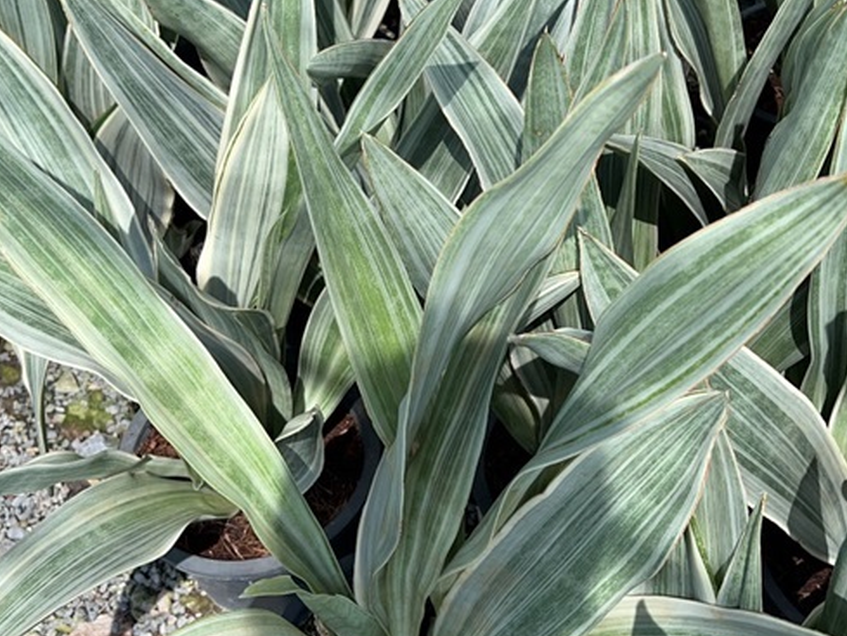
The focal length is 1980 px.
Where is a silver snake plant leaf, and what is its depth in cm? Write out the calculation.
Position in the image: (352, 257)
Edges: (271, 35), (392, 439)
Span in the image = sqrt((392 - 271)^2 + (439 - 35)^2) = 422 px
Real span ≈ 21.1 cm
Depth = focal length * real span / span in the image = 1980 * 21.1 / 422 = 99.0 cm
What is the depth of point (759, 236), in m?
0.895
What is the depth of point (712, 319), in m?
0.907
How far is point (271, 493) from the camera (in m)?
1.016
